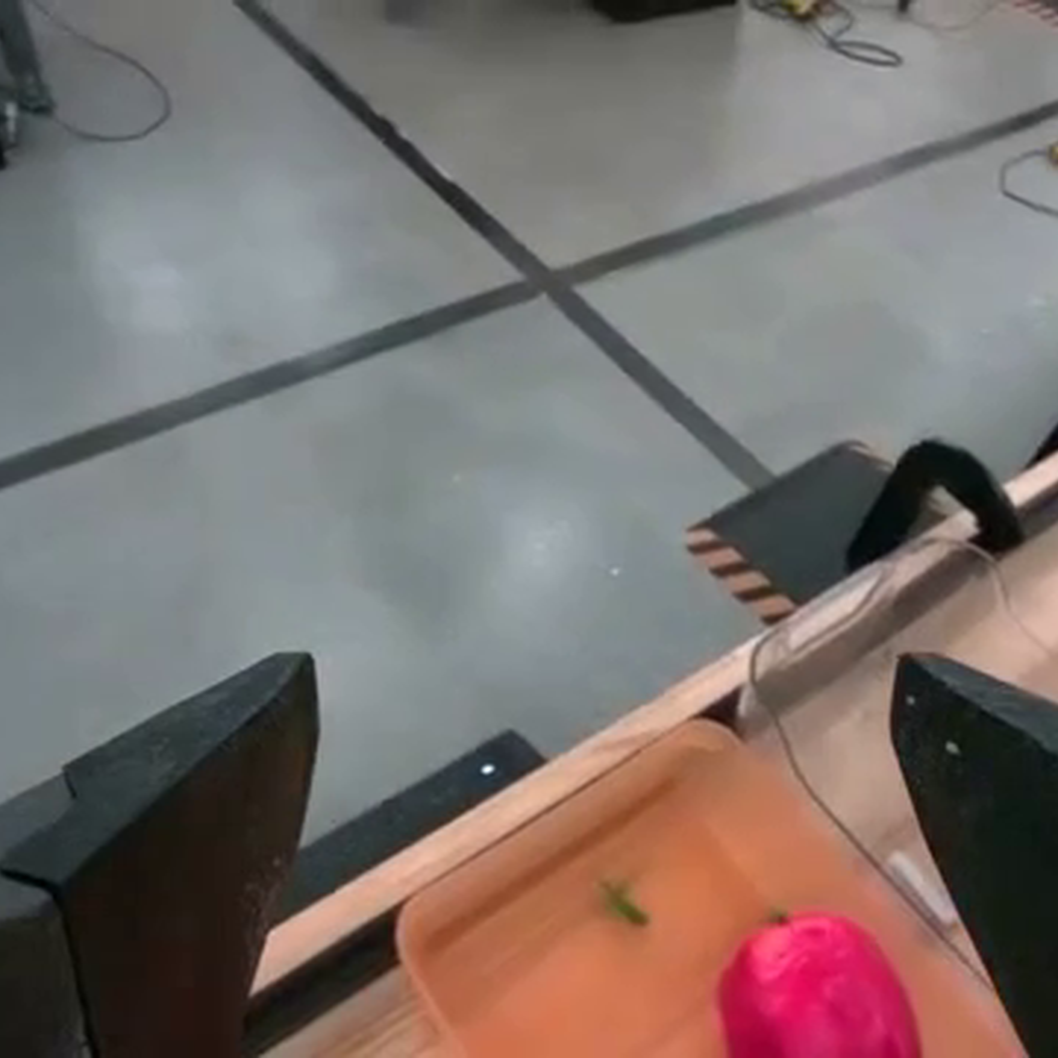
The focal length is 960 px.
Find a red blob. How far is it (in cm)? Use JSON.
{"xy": [812, 1000], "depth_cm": 37.8}
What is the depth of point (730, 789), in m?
0.48
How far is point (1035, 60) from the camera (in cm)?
331.3
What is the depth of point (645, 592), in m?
1.70
